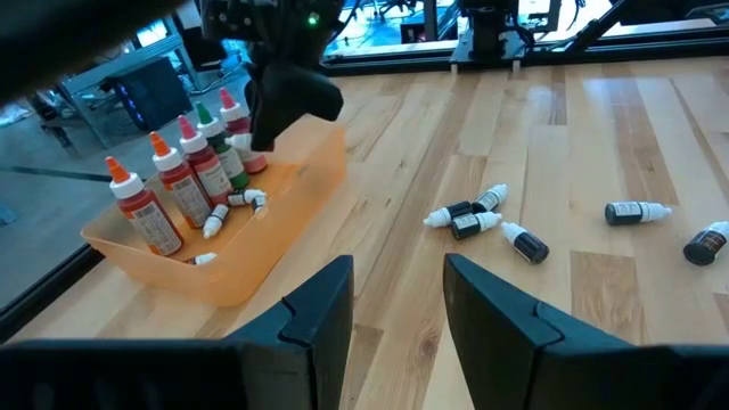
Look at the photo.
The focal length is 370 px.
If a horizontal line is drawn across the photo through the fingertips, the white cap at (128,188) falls above it.
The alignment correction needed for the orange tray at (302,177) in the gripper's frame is 8 cm to the left and 4 cm down.
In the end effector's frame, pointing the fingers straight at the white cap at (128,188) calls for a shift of 25 cm to the left and 5 cm down.
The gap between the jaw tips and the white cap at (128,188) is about 35 cm.
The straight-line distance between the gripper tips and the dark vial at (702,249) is 29 cm.
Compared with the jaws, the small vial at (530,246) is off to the right.
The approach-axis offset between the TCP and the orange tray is 28 cm.
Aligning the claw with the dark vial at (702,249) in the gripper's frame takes 24 cm to the right and 7 cm down.
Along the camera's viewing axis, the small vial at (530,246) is 31 cm out.
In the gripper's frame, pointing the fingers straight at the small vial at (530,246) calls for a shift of 13 cm to the right and 8 cm down.
